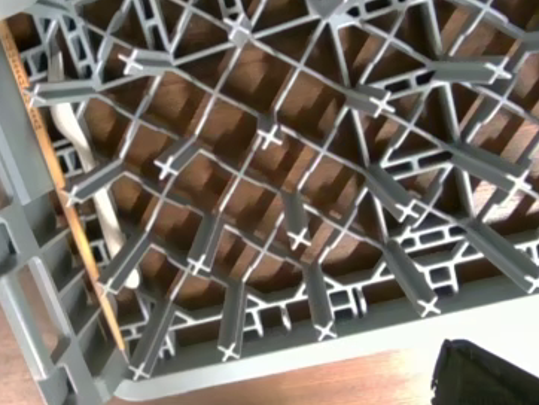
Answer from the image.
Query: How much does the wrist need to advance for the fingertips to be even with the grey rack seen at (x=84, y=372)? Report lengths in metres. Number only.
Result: 0.158
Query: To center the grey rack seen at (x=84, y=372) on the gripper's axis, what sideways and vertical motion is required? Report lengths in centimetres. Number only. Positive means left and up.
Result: [+8.1, -16.4]
